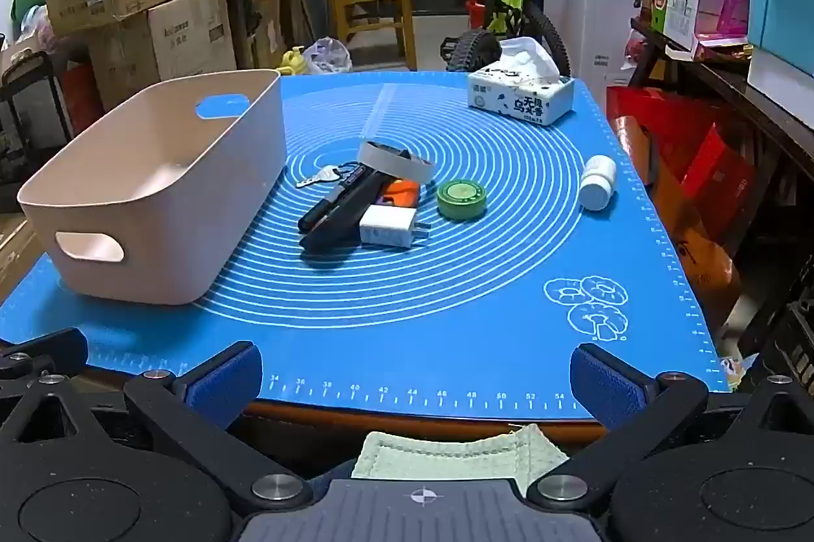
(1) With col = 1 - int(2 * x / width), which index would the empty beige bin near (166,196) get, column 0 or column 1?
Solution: Column 1.
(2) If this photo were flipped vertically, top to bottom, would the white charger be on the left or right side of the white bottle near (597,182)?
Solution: Left.
